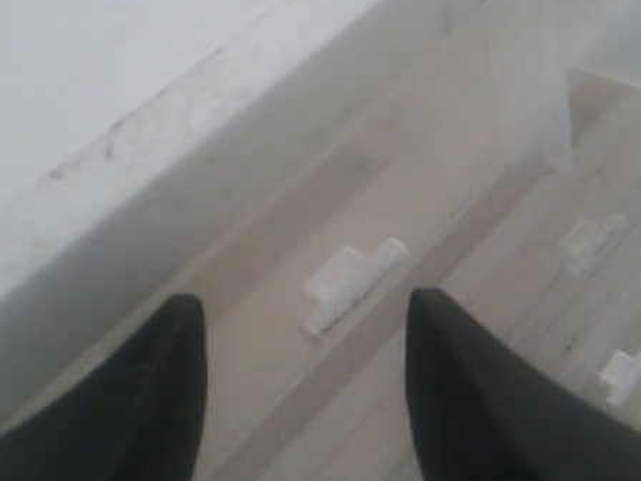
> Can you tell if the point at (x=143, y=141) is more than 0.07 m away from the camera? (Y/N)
Y.
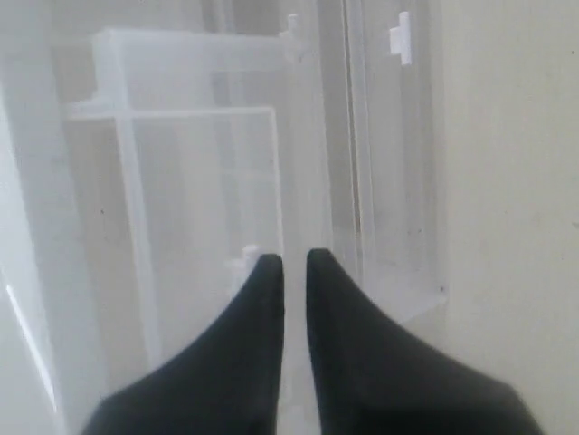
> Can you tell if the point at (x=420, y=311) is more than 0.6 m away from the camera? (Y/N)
N.
